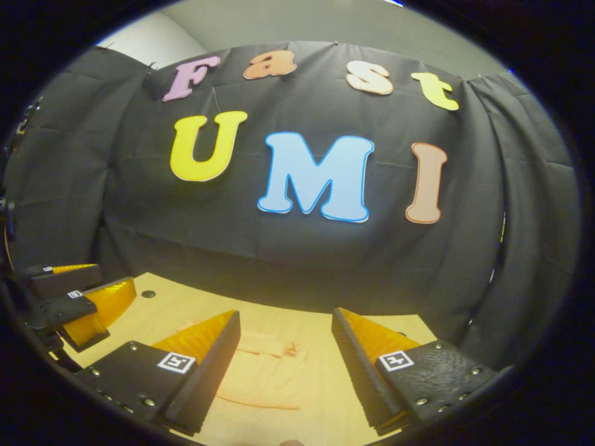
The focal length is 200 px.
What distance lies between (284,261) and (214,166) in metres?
0.437

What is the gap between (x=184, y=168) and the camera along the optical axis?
0.623 meters

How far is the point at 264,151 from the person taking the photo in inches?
23.93

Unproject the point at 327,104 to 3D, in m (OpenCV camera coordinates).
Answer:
(0.112, -0.473, 0.577)

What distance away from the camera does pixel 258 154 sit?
61.0 cm

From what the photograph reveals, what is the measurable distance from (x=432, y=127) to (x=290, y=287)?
33.15 inches

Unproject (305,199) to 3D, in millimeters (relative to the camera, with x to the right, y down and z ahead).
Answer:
(26, -83, 603)

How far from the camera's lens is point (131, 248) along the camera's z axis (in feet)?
2.150

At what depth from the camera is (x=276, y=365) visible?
1.072ft

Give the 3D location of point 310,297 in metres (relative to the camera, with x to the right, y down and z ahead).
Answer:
(0.045, 0.280, 0.614)

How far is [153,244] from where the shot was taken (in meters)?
0.647

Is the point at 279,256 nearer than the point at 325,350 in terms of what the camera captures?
No

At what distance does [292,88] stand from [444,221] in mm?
768

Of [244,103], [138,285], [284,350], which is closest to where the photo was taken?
[284,350]

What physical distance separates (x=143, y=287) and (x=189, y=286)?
19.1cm

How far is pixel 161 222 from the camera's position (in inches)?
25.19

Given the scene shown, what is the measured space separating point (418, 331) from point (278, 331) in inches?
17.62

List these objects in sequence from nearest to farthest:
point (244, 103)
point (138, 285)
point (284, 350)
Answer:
point (284, 350) → point (138, 285) → point (244, 103)

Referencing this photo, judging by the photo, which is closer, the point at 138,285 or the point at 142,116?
the point at 138,285

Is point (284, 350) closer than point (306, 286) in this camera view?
Yes

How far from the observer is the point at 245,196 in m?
0.620

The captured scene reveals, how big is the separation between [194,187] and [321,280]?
0.566 meters

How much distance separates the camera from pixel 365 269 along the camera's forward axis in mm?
596
